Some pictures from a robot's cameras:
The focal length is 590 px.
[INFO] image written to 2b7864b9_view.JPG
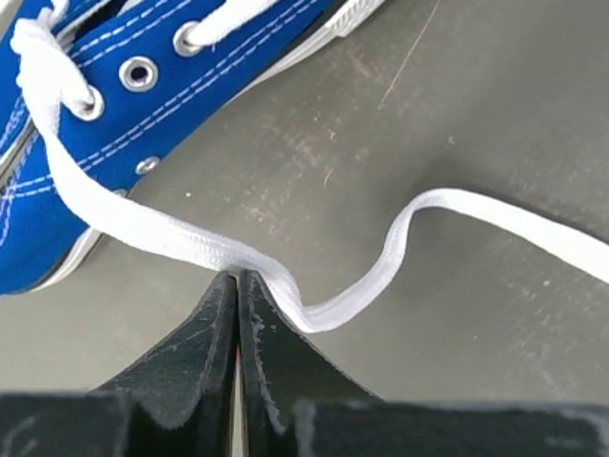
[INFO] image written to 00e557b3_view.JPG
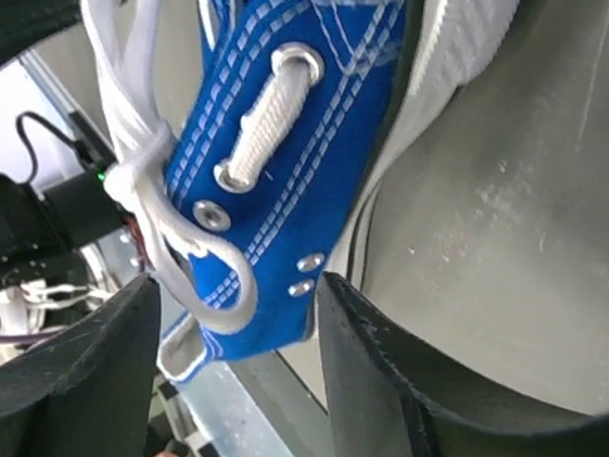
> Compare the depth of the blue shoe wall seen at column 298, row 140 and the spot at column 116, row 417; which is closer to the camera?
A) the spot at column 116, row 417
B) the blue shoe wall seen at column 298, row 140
A
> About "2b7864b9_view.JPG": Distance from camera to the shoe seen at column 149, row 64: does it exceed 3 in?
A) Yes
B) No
A
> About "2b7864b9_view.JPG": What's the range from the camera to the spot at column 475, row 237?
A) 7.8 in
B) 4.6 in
A
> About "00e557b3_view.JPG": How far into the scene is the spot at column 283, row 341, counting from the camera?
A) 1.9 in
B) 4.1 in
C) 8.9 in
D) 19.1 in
C
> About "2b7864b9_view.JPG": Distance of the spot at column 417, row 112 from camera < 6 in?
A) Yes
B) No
B
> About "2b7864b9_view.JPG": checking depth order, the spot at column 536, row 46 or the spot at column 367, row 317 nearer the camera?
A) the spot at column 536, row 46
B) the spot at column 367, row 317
A
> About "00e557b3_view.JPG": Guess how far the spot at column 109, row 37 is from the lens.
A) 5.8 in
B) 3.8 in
A
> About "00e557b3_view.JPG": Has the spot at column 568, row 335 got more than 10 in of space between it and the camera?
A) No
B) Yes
A
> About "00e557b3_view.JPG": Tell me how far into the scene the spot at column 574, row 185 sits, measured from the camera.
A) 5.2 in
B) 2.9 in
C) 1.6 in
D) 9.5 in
A
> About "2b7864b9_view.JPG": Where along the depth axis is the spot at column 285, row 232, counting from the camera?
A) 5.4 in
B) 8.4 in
B
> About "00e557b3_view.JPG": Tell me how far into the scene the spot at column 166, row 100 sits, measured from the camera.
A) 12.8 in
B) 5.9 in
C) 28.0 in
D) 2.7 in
A
